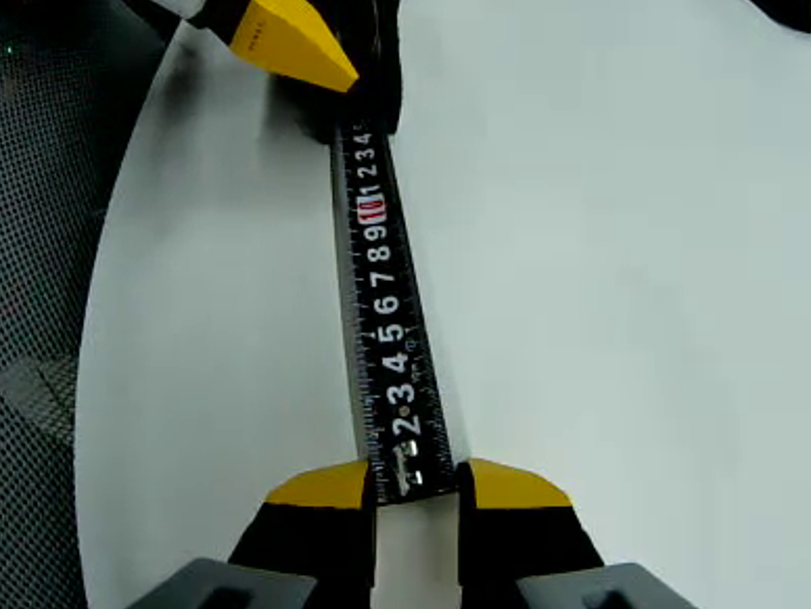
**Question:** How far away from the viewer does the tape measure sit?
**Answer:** I'd say 12.3 cm.

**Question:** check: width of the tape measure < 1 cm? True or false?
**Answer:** false

